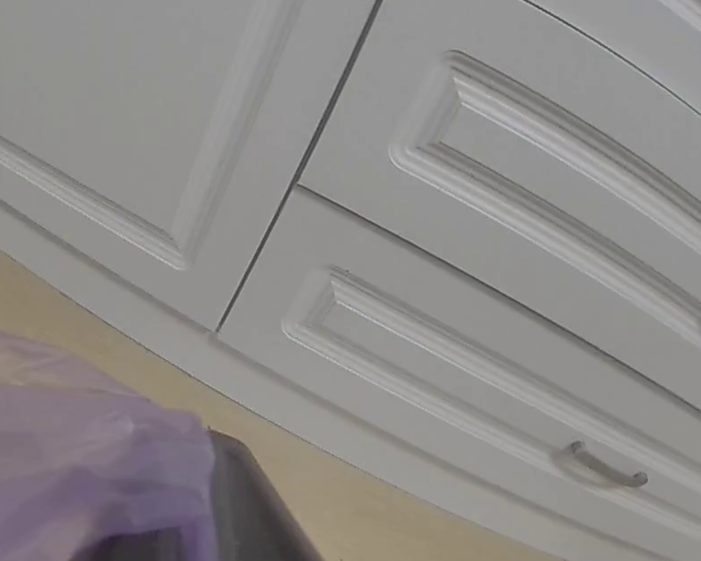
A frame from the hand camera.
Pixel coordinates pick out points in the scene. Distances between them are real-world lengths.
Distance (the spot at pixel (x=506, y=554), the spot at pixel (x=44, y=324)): 58.8 cm.
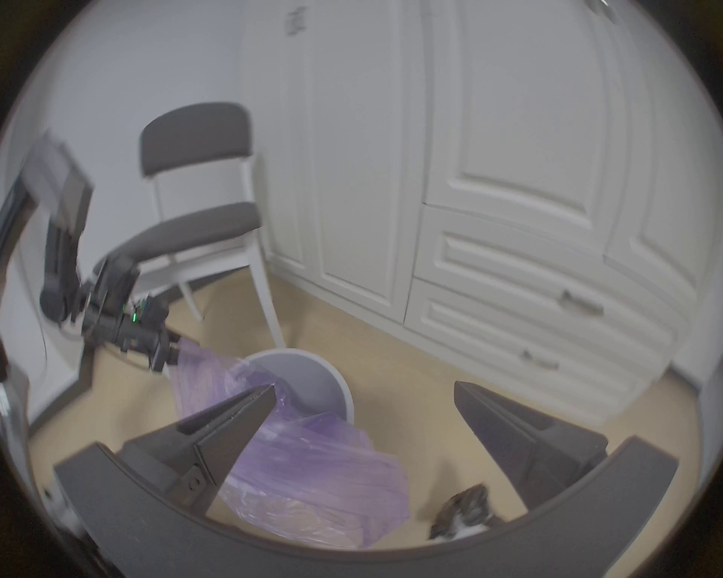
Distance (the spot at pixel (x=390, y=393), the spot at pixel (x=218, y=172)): 117.9 cm.
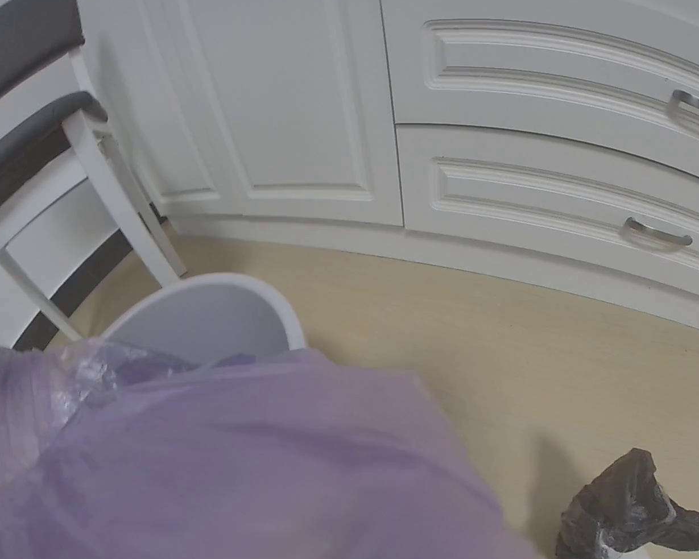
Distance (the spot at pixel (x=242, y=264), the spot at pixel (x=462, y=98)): 57.2 cm.
